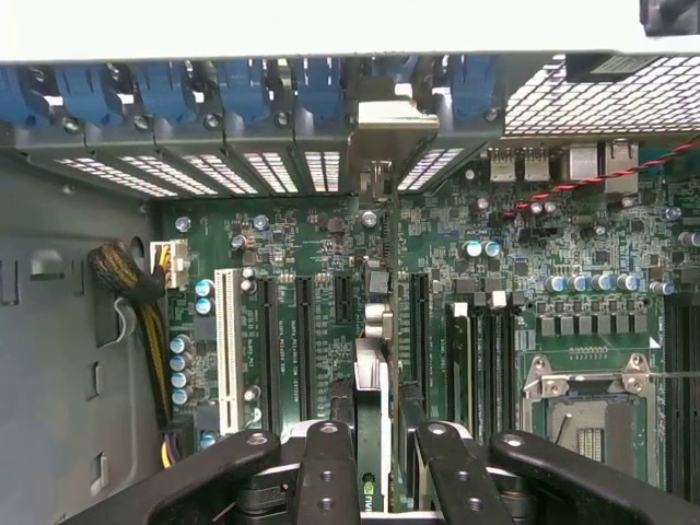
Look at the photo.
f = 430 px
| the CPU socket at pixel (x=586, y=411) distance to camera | 23.7 centimetres |
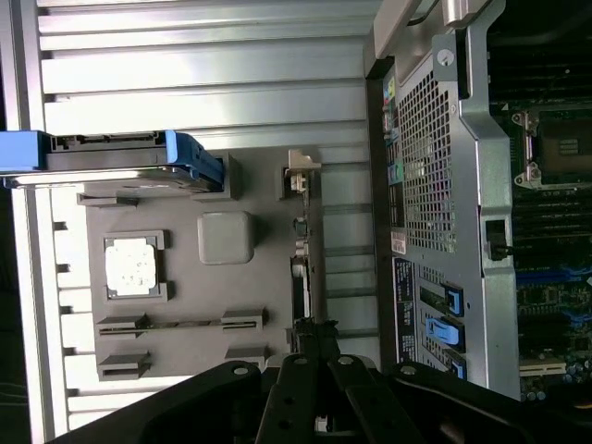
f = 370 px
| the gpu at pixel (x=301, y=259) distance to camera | 26.9 centimetres |
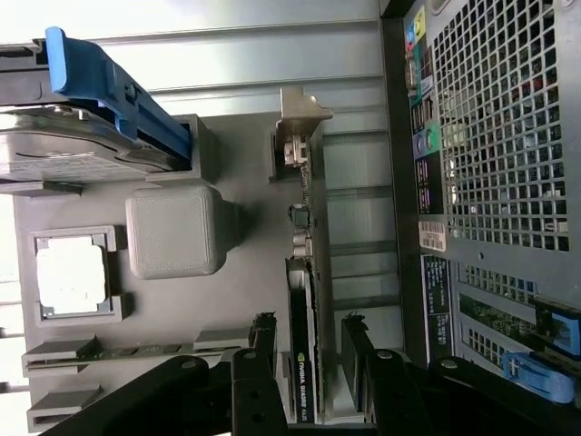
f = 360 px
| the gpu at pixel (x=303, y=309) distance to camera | 17.6 centimetres |
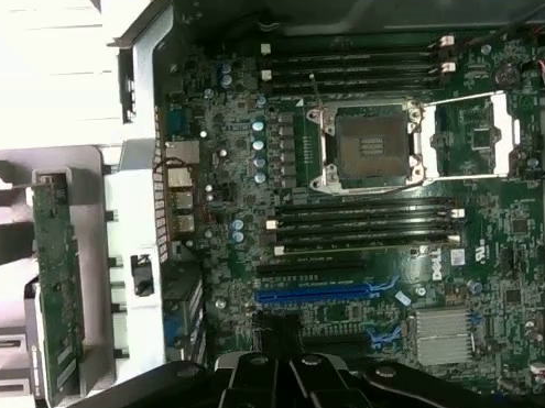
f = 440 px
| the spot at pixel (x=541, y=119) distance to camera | 37.3 centimetres |
